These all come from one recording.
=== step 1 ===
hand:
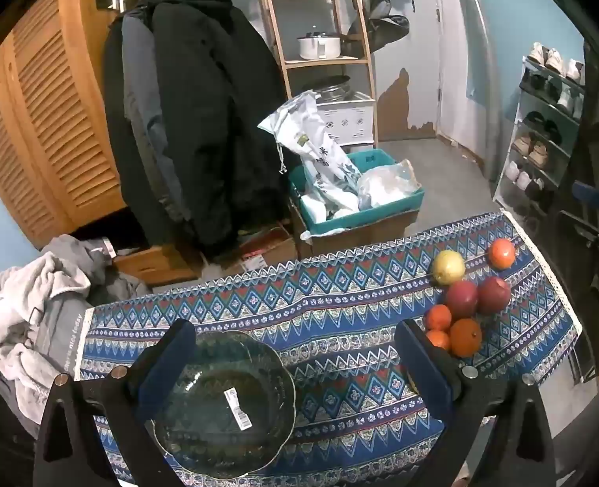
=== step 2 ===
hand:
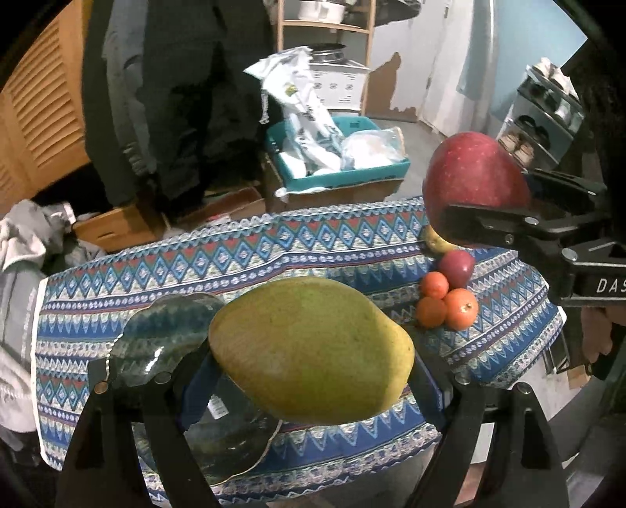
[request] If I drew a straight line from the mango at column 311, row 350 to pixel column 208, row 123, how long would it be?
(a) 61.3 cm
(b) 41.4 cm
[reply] a
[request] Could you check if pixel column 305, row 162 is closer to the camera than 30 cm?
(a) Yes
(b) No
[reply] b
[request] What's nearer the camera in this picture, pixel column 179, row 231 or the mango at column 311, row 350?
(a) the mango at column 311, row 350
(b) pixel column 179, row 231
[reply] a
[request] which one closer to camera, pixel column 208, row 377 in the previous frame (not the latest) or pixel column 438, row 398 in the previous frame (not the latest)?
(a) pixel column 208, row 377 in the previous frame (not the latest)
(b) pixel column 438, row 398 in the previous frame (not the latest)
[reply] b
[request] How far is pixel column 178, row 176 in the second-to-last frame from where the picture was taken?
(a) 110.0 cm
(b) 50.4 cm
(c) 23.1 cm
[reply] b
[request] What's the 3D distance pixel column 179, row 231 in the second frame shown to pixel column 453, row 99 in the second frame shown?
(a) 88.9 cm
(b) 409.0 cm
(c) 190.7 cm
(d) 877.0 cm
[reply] c
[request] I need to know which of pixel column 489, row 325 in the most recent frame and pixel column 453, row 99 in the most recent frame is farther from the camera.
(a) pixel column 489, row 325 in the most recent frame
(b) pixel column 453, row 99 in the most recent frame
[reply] b
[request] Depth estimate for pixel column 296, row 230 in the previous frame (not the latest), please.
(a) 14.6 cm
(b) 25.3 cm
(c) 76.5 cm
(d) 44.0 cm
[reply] c
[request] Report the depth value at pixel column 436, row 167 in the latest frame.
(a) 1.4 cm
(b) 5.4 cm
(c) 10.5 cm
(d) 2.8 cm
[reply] c
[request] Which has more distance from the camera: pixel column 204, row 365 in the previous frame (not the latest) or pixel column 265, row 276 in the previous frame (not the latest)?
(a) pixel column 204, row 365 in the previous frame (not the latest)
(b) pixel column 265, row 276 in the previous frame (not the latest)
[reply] b
